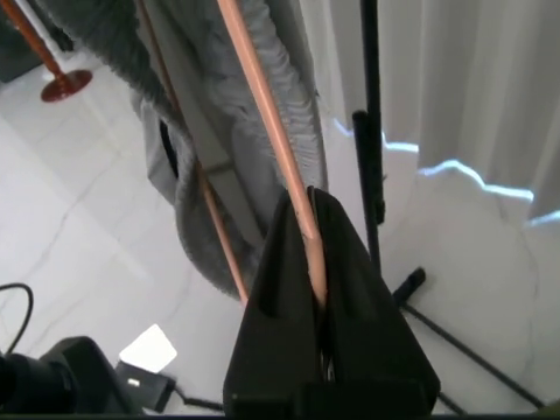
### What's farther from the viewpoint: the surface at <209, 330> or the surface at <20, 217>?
The surface at <20, 217>

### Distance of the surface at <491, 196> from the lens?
1.34 m

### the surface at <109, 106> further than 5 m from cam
Nope

